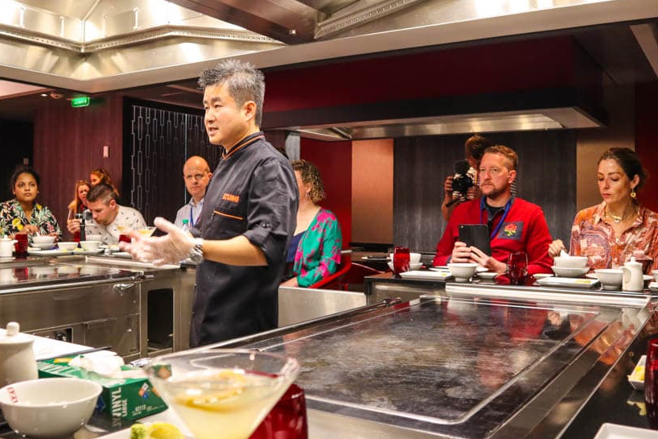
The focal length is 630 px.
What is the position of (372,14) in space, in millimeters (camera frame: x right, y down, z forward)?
(313, -1468, 4515)

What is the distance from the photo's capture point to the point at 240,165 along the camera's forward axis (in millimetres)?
2488

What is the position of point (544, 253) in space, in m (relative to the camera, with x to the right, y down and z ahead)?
(1.22, 0.19, 3.66)

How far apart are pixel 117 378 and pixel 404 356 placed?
2.39ft

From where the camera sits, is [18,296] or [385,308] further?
[18,296]

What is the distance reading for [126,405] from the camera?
1.08 m

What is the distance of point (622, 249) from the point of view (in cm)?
382

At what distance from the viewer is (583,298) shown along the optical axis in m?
2.48

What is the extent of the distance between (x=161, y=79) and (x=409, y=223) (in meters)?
3.59

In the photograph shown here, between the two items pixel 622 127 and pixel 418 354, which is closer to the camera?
pixel 418 354

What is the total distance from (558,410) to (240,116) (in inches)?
67.6

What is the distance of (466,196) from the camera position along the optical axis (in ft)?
15.5

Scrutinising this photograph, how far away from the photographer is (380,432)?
106 centimetres

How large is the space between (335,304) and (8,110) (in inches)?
392

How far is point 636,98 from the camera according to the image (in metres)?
7.92

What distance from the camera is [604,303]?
7.82 feet

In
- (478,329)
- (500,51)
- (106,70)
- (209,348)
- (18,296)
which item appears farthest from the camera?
(106,70)

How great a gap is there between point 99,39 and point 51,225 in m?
2.08

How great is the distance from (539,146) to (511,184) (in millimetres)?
4101

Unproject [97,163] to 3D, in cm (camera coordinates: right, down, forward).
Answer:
(-309, -75, 831)

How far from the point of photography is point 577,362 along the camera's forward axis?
1.49 meters

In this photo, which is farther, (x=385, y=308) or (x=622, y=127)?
(x=622, y=127)

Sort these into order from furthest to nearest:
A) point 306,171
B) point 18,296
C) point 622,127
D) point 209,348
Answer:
point 622,127 → point 306,171 → point 18,296 → point 209,348
